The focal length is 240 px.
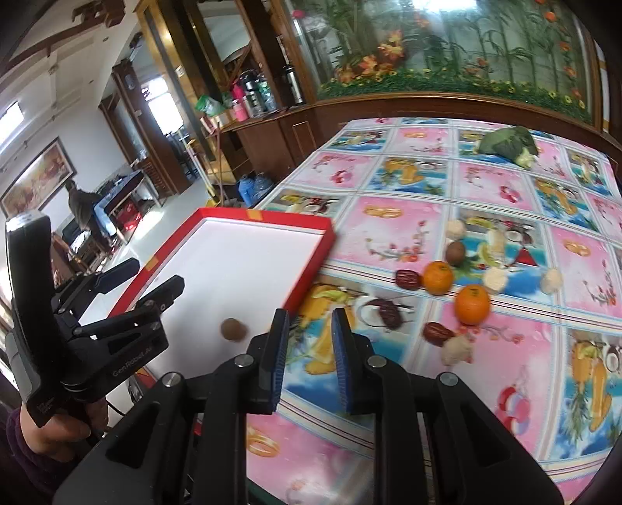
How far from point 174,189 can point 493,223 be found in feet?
13.02

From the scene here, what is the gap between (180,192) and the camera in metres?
3.33

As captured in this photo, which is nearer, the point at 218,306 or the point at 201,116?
the point at 218,306

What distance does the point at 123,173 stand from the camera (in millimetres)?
3541

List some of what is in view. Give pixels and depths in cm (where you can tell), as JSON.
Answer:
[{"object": "green leafy vegetable", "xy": [509, 146]}, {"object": "brown kiwi", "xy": [233, 329], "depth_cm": 21.4}, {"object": "red-rimmed white tray", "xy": [272, 218], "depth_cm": 32.2}]

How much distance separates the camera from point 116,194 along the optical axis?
2.50m

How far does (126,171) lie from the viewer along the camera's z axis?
358.1cm

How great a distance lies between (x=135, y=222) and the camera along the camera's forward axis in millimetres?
3101

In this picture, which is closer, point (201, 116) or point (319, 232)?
point (319, 232)

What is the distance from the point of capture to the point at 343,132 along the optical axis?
0.56m

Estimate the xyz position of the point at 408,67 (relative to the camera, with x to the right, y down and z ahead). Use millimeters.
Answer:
(537, -1011, 899)

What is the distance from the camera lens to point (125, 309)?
0.942ft

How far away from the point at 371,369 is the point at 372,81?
1436 mm

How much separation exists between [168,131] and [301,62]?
3.29 meters

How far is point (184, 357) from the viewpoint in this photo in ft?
0.72

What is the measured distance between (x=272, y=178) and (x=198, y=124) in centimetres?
93.2

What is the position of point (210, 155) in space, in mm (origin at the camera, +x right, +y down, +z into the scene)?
(-921, -951, 1987)

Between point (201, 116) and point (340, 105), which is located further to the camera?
point (201, 116)
